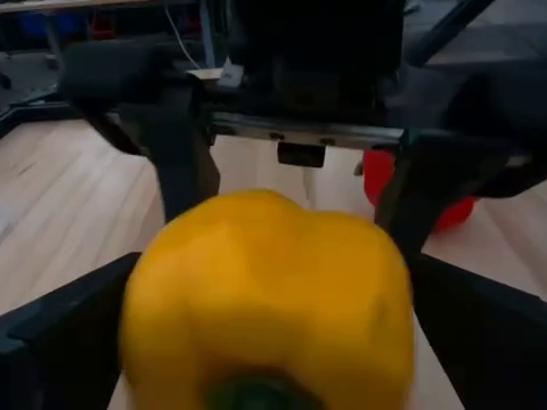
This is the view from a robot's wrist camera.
* **the surface at (76, 314) depth:** 0.07 meters
* **real distance the surface at (229, 216) to the surface at (76, 314):** 0.04 meters
* **lens-to-surface at (442, 114) distance:** 0.14 meters
* **the surface at (205, 97) z distance from camera:** 0.14 meters
* **more distant of the surface at (160, 289) / the surface at (439, 155):** The surface at (439, 155)
* **the surface at (467, 298) distance from viewpoint:** 0.08 meters
* **range to the surface at (229, 216):** 0.09 meters
* **line length the surface at (442, 114) to the surface at (160, 289):** 0.11 meters
